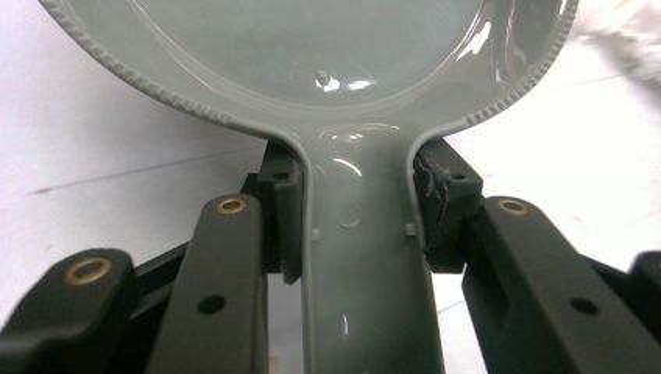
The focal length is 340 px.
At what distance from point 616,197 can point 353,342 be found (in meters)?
0.20

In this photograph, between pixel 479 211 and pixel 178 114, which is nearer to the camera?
pixel 479 211

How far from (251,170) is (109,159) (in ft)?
0.18

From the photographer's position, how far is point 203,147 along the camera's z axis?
0.479ft

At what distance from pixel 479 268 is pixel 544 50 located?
0.255 feet

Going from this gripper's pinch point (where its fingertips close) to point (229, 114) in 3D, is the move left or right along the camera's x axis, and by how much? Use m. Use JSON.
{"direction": "left", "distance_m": 0.030}

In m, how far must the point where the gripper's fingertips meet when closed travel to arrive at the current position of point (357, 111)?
0.02

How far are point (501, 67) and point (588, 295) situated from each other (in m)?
0.09

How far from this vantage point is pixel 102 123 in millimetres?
139

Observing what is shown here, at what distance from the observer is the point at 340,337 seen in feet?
0.25

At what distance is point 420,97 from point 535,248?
0.211 feet

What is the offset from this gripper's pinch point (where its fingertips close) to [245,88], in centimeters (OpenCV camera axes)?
(-3.2, -2.7, 0.0)

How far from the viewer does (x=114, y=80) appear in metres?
0.15

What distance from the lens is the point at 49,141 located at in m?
0.13

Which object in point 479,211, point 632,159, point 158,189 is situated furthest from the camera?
point 632,159

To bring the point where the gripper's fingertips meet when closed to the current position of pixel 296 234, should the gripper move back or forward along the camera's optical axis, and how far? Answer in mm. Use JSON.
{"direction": "back", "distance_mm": 24}

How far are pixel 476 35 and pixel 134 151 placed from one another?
5.53 inches

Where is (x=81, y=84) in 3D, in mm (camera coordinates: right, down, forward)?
(-106, -44, 143)

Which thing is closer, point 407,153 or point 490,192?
point 407,153

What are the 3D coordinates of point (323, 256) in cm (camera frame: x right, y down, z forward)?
(-0.2, 1.7, 8.5)

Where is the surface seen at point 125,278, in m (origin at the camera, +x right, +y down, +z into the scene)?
(-0.035, 0.016, 0.057)

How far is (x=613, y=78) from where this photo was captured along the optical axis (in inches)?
9.42

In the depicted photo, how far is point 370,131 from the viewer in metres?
0.10

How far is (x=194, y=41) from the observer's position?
0.10m

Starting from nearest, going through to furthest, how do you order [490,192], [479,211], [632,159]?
1. [479,211]
2. [490,192]
3. [632,159]

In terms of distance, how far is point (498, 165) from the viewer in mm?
182
